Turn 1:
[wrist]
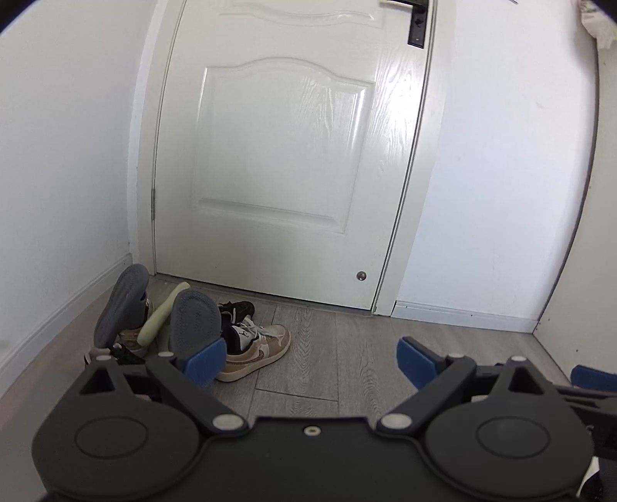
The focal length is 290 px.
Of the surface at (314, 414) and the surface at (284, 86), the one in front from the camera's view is the surface at (314, 414).
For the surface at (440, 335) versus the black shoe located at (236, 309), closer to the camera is the black shoe located at (236, 309).
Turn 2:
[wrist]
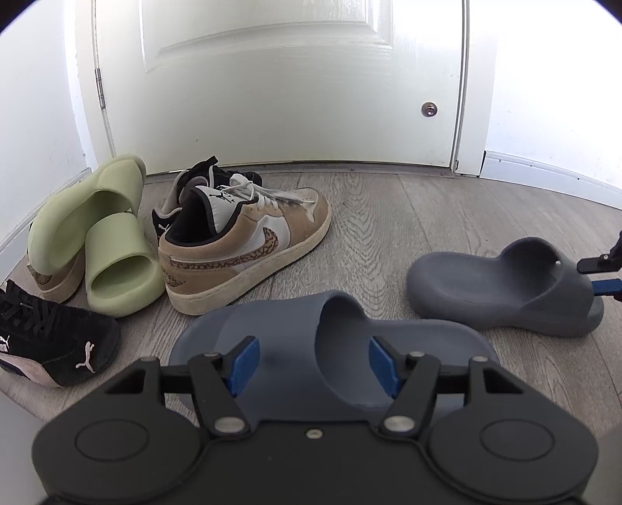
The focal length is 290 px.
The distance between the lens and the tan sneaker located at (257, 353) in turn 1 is 61 centimetres.
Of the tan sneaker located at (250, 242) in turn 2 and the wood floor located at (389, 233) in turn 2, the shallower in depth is the tan sneaker.
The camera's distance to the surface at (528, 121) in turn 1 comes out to 65 centimetres.
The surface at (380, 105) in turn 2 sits 46 centimetres from the camera.
